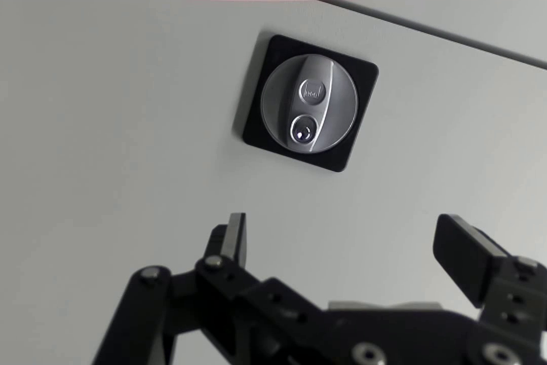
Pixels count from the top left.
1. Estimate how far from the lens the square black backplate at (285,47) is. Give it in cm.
26.4 cm.
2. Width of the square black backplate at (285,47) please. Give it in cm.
8.5 cm.
